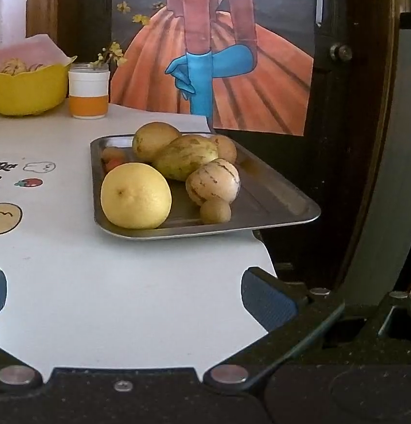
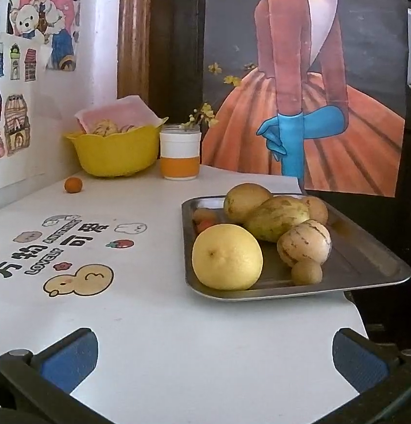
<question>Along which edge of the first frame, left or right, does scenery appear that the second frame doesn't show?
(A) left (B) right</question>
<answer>B</answer>
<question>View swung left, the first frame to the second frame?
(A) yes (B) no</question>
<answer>A</answer>
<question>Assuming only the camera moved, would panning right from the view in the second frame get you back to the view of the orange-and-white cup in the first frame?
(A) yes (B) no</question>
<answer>A</answer>
